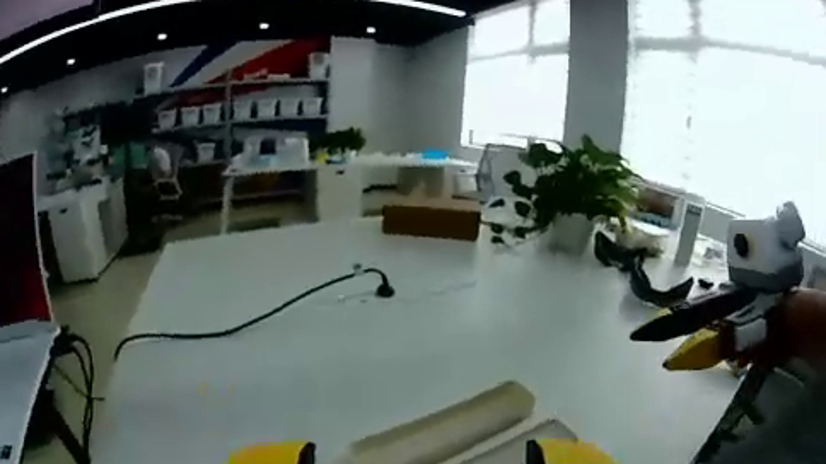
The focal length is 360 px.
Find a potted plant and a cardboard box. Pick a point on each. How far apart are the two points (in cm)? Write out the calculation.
Potted plant: pixel (581, 188), depth ≈ 97.4 cm
Cardboard box: pixel (449, 219), depth ≈ 109.3 cm
Offset across the image ≈ 39.2 cm
Depth offset = 109.3 - 97.4 = 11.9 cm
Straight-line distance = √(offset across the image² + depth offset²) = √(39.2² + 11.9²) = 41.0 cm
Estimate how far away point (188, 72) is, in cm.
414.3
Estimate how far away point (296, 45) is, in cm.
478.1
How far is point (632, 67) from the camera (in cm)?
211.4
